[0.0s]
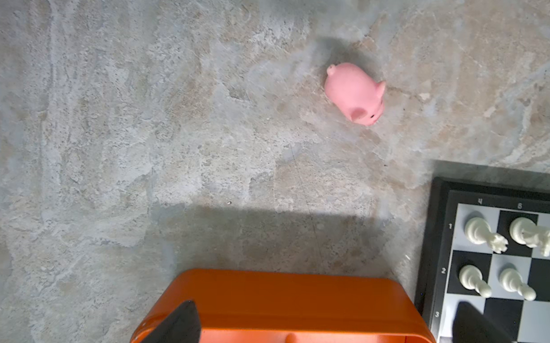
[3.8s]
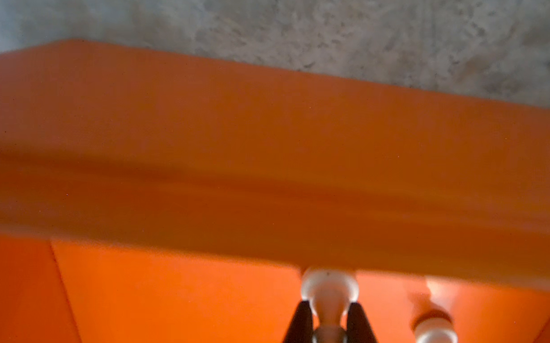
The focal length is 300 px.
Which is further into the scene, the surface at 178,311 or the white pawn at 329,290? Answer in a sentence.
Between the surface at 178,311 and the white pawn at 329,290, the one lying at greater depth is the surface at 178,311.
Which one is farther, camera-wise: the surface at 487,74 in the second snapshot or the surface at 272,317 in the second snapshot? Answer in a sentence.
Of the surface at 487,74 in the second snapshot and the surface at 272,317 in the second snapshot, the one sitting further away is the surface at 272,317 in the second snapshot.
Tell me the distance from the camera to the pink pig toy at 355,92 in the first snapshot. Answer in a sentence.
The distance from the camera to the pink pig toy at 355,92 in the first snapshot is 190 mm.
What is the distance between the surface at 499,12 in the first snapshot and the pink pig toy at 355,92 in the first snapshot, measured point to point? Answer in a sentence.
Between the surface at 499,12 in the first snapshot and the pink pig toy at 355,92 in the first snapshot, the distance is 134 mm.
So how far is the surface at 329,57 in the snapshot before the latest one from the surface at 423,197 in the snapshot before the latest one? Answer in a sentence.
Going straight from the surface at 329,57 in the snapshot before the latest one to the surface at 423,197 in the snapshot before the latest one covers 123 mm.
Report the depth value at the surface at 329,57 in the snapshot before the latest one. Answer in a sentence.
The camera depth at the surface at 329,57 in the snapshot before the latest one is 212 mm.
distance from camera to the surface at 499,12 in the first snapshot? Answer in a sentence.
Measured from the camera, the surface at 499,12 in the first snapshot is 195 mm away.
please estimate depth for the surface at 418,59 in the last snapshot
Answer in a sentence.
The camera sees the surface at 418,59 in the last snapshot at a depth of 73 mm.
